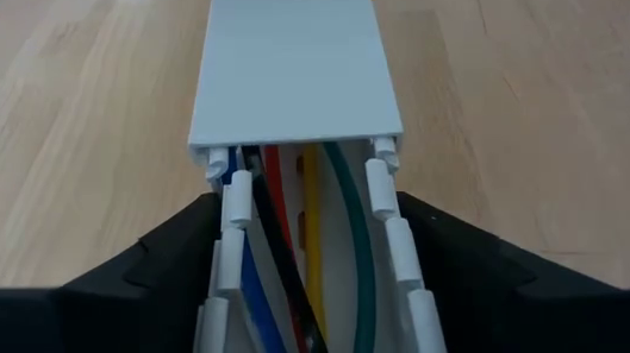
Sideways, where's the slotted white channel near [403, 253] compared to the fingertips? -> right by 17 millimeters
